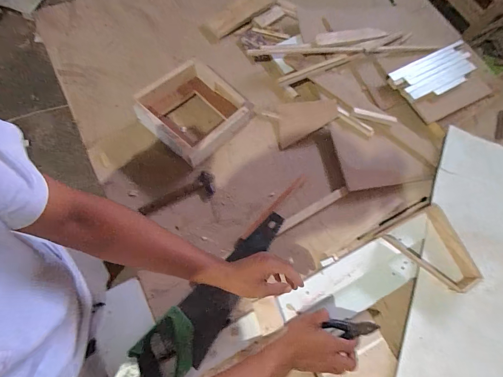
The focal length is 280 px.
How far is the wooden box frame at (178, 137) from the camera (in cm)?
74.8
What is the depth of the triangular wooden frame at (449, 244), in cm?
65.8
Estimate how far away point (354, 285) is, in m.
0.63
